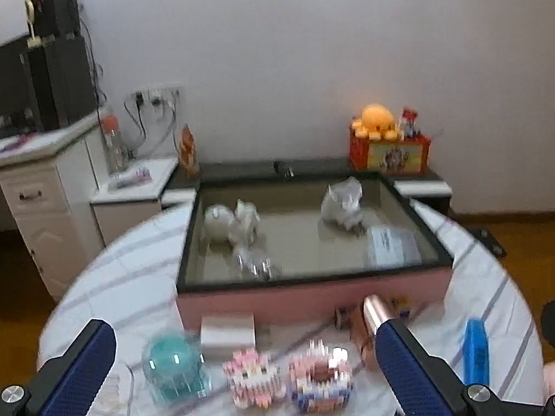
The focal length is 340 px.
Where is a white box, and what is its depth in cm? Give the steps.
Position in the image: (227, 333)
Edge pixels: (200, 339), (256, 338)
Size in the image = sqrt((256 - 200)**2 + (339 - 338)**2) = 56 px
Physical size ~ 5.0 cm
Distance = focal length * physical size / size in the image = 340 * 5.0 / 56 = 30.4 cm
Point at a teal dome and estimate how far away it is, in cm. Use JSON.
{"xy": [177, 369], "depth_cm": 25.9}
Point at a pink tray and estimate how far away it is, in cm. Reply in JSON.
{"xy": [306, 305], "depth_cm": 31.5}
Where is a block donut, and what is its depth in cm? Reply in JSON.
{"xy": [322, 377], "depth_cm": 25.1}
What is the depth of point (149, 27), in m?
1.248
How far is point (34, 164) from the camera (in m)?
1.022
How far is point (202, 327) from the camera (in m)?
0.305
